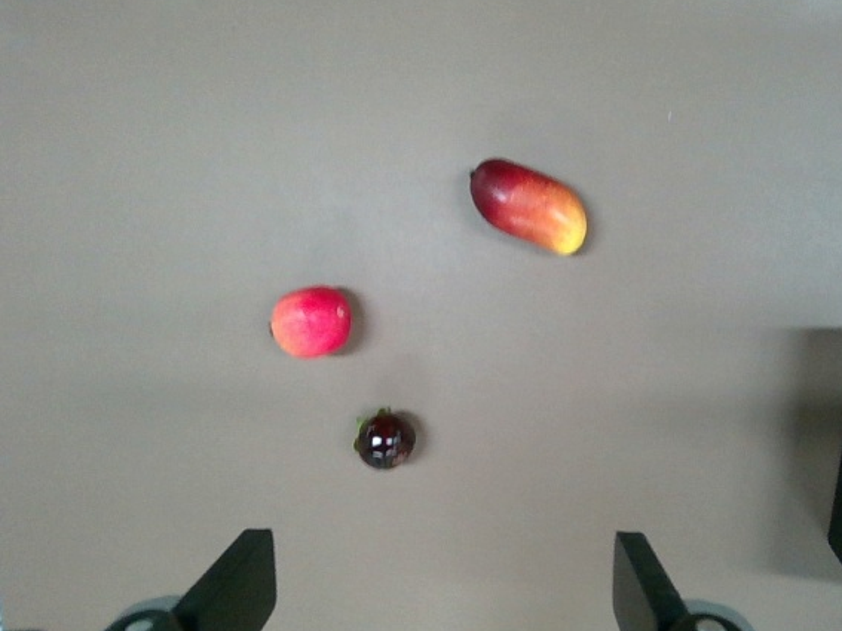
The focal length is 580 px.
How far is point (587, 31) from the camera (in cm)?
54.5
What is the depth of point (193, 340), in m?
0.666
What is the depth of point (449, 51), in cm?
56.9
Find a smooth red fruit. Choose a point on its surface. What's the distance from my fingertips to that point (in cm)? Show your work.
Where the fingertips would meet: pixel (443, 561), depth ≈ 16.4 cm
Smooth red fruit: pixel (523, 202), depth ≈ 52.1 cm
Forward = object depth - fingertip depth = 52.1 - 16.4 = 35.7 cm
Right of the fingertips ≈ 5.0 cm
Down from the fingertips ≈ -19.0 cm
Straight-line distance = √(forward² + right² + down²) = √(35.7² + 5.0² + (-19.0)²) = 40.7 cm
